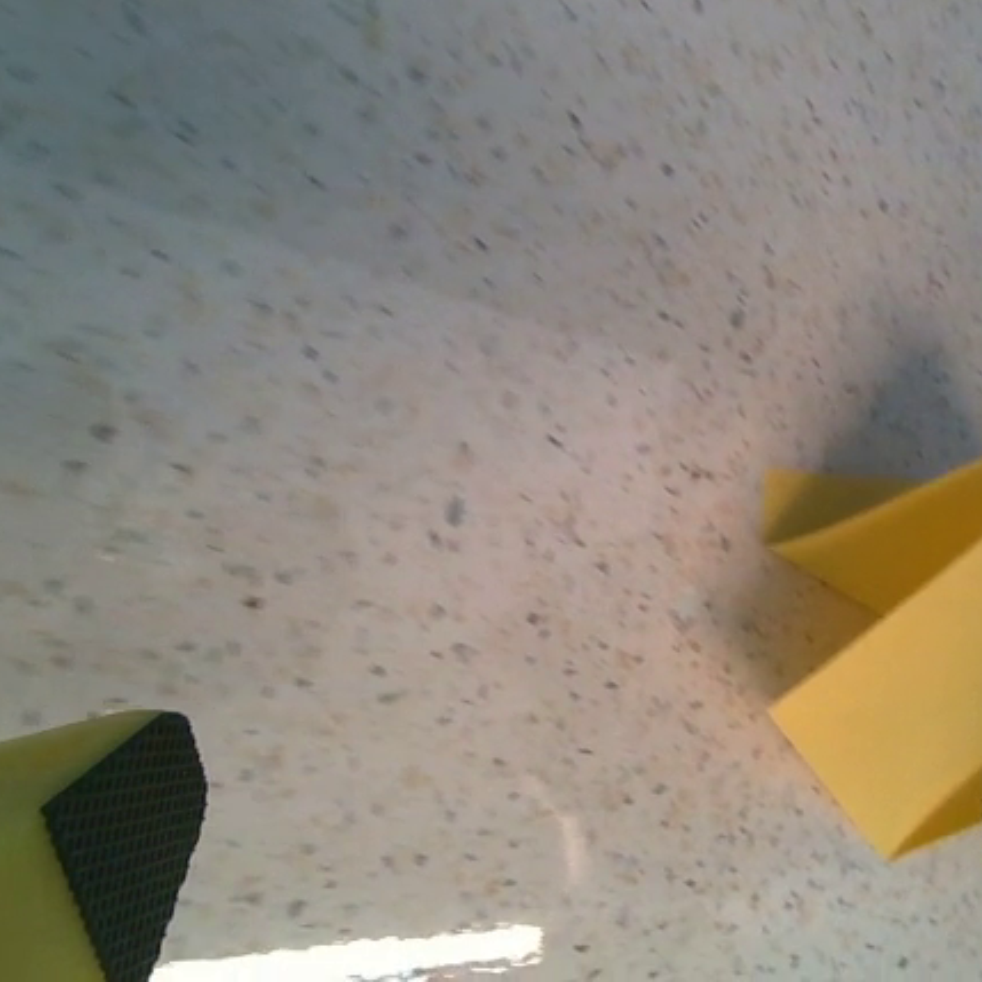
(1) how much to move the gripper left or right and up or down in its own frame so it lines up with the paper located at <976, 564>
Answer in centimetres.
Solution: Right by 9 centimetres and down by 4 centimetres
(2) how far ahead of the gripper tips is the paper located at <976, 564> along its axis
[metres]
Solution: 0.10 metres
